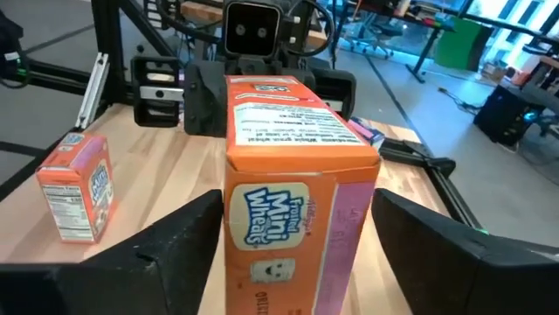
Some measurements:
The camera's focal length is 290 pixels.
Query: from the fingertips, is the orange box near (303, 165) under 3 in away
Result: Yes
